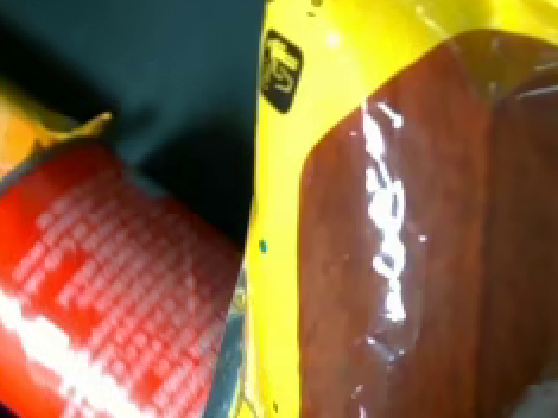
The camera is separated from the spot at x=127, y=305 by 17.1 cm.
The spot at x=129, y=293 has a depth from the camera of 17.2 cm.
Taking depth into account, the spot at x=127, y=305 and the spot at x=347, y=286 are 11.0 cm apart.
